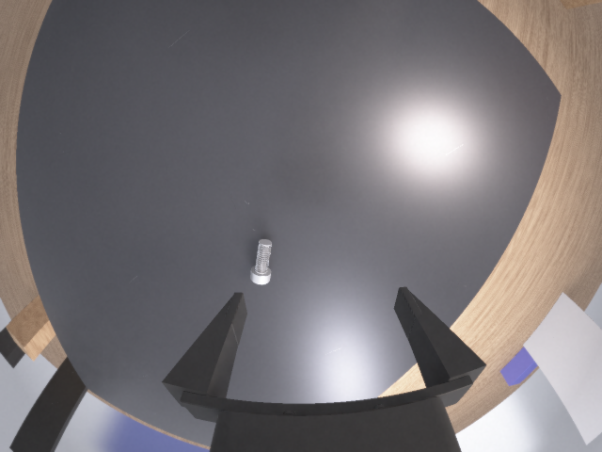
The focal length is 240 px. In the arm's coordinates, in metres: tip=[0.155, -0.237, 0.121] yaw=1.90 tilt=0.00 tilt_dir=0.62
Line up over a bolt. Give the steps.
Bolt: pixel (261, 264)
Spot straight below the gripper: (313, 224)
Error right in the image: about -0.060 m
Error up in the image: about -0.040 m
Image right, in the arm's axes = (cos(yaw), sin(yaw)) = (cos(1.90), sin(1.90)) = (-0.323, 0.946)
Image up, in the arm's axes = (-sin(yaw), cos(yaw)) = (-0.946, -0.323)
Move = error right * image right + error up * image up = -0.060 * (-0.323, 0.946) + (-0.040) * (-0.946, -0.323) = (0.057, -0.044) m
New position = tip + move = (0.155, -0.237) + (0.057, -0.044) = (0.212, -0.281) m
Distance to move = sqrt(0.057^2 + (-0.044)^2) = 0.072 m
Lined up before moving (within 0.02 m)? 0.072 >= 0.02, so no
